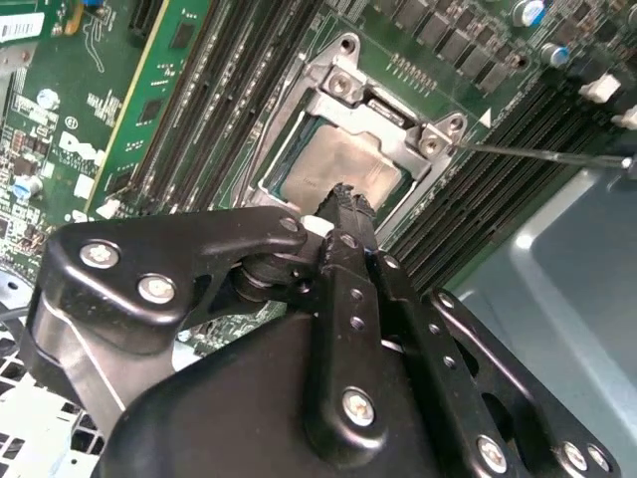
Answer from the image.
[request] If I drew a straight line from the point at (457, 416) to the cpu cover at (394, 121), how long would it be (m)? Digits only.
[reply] 0.121
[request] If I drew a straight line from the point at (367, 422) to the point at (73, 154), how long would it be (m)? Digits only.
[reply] 0.176
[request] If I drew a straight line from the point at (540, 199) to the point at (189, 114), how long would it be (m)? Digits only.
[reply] 0.164
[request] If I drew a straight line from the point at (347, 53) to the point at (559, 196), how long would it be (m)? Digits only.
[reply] 0.119
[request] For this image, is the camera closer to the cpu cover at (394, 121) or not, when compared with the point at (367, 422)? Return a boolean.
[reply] false
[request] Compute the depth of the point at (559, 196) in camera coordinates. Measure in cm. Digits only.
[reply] 18.4
